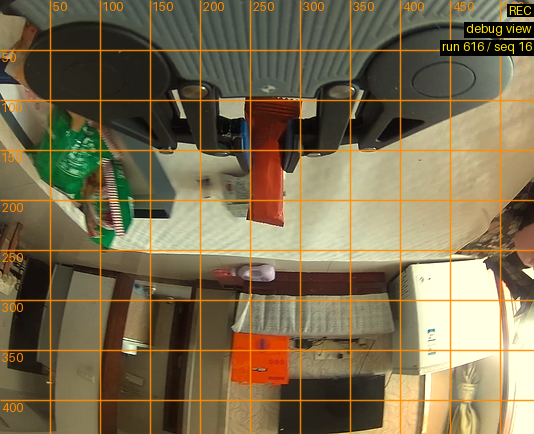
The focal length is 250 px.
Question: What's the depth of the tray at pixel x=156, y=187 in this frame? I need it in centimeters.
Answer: 31 cm

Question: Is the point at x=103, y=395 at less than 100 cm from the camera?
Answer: no

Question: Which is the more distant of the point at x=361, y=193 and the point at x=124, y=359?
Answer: the point at x=124, y=359

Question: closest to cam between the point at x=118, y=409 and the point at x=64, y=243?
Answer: the point at x=64, y=243

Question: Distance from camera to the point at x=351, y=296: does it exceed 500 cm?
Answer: no

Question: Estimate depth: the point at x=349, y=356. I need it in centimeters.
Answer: 211 cm

